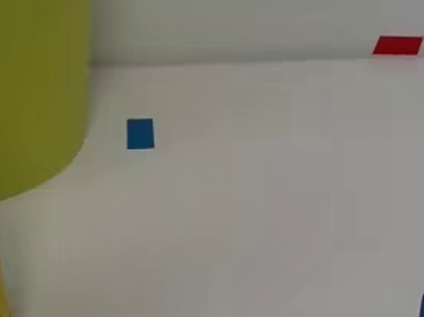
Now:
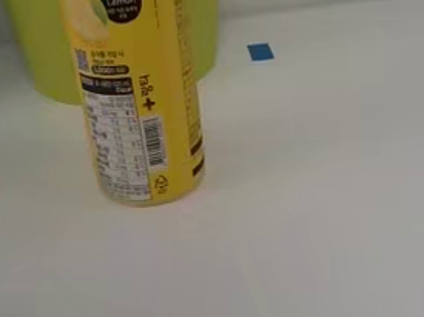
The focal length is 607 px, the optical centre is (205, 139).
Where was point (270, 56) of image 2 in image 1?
[150, 142]
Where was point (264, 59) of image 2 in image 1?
[142, 147]
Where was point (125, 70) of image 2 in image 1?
out of view
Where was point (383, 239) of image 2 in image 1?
out of view
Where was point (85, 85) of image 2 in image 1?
out of view
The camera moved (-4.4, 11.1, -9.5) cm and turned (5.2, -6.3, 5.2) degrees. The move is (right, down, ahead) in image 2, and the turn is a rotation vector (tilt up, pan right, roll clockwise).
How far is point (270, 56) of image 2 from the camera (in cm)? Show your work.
Match in image 1: (150, 142)
Lens distortion: small
With the camera's turn undone = (150, 142) rotated by (-5.2, 6.3, -5.2) degrees = (220, 199)
Shift in y = 199 − 56 = 143 px
Pixels from centre = 199 − 139 = 60 px
Depth = (focal length × move down − pixels from centre × move ahead) ÷ shift = (607 × 11.1 − 60 × (-9.5)) ÷ 143 = (6737.7 − (-570)) ÷ 143 = 7307.7 ÷ 143 = 51.1 cm
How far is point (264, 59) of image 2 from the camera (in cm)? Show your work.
Match in image 1: (142, 147)
Lens distortion: small
With the camera's turn undone = (142, 147) rotated by (-5.2, 6.3, -5.2) degrees = (212, 205)
Shift in y = 205 − 59 = 146 px
Pixels from centre = 205 − 139 = 66 px
Depth = (focal length × move down − pixels from centre × move ahead) ÷ shift = (607 × 11.1 − 66 × (-9.5)) ÷ 146 = (6737.7 − (-627)) ÷ 146 = 7364.7 ÷ 146 = 50.4 cm
